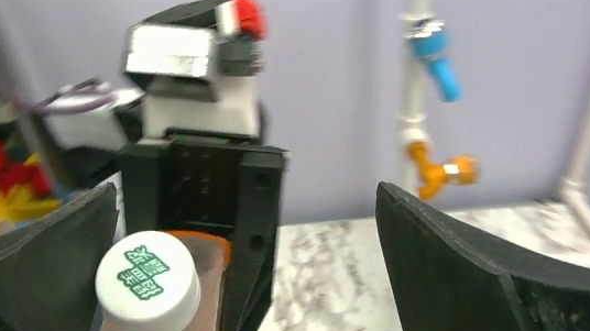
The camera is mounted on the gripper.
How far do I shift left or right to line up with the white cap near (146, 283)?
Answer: To line the gripper up with the white cap near (146, 283), it needs to move 29 millimetres to the left.
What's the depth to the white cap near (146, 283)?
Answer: Seen from the camera, the white cap near (146, 283) lies at a depth of 126 millimetres.
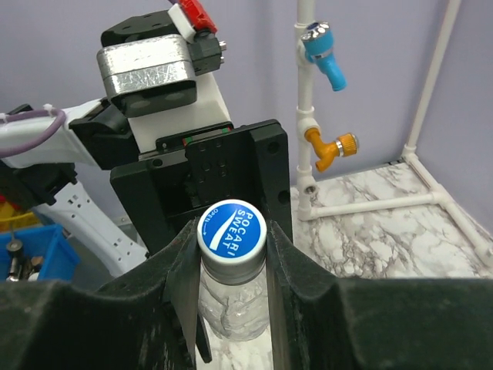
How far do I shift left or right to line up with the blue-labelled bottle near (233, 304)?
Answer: To line the gripper up with the blue-labelled bottle near (233, 304), it needs to move 2 millimetres to the left.
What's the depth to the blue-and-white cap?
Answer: Seen from the camera, the blue-and-white cap lies at a depth of 122 millimetres.
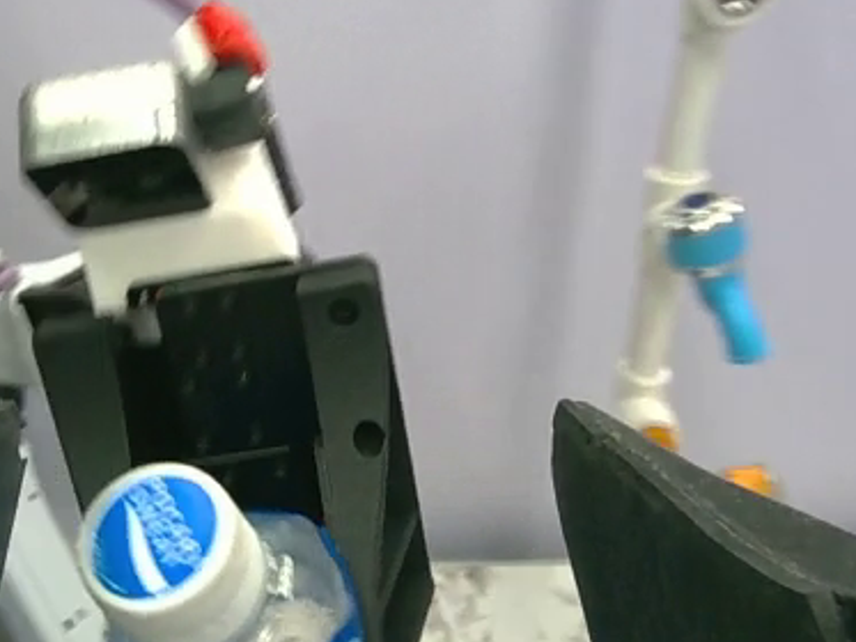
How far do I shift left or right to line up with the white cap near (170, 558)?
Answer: To line the gripper up with the white cap near (170, 558), it needs to move 20 millimetres to the left.
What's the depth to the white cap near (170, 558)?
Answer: Seen from the camera, the white cap near (170, 558) lies at a depth of 158 millimetres.
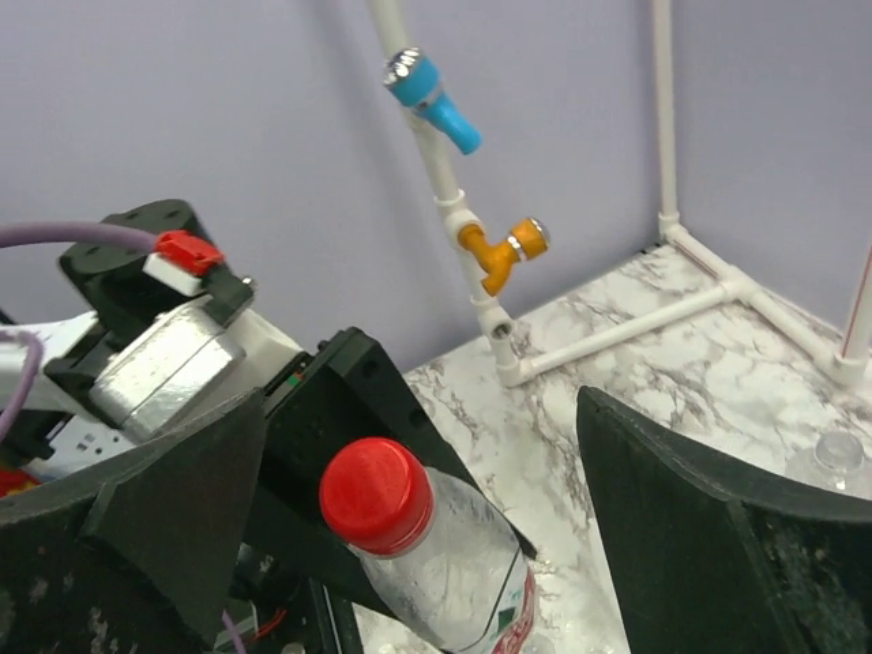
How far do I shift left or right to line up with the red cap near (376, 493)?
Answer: To line the gripper up with the red cap near (376, 493), it needs to move 12 millimetres to the left.
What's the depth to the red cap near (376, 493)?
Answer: Seen from the camera, the red cap near (376, 493) lies at a depth of 146 millimetres.
